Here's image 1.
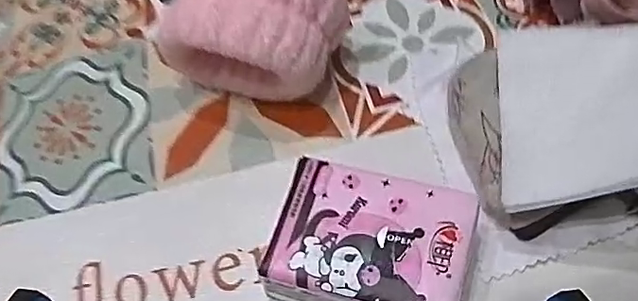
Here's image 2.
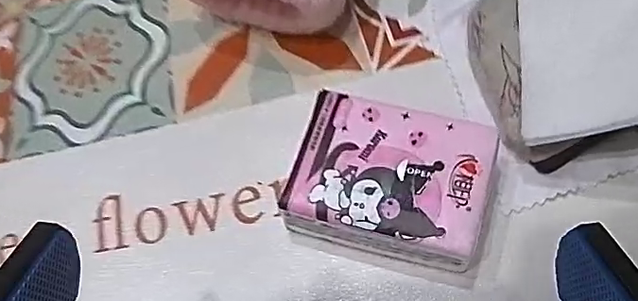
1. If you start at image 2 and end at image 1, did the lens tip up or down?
up
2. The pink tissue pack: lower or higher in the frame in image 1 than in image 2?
lower
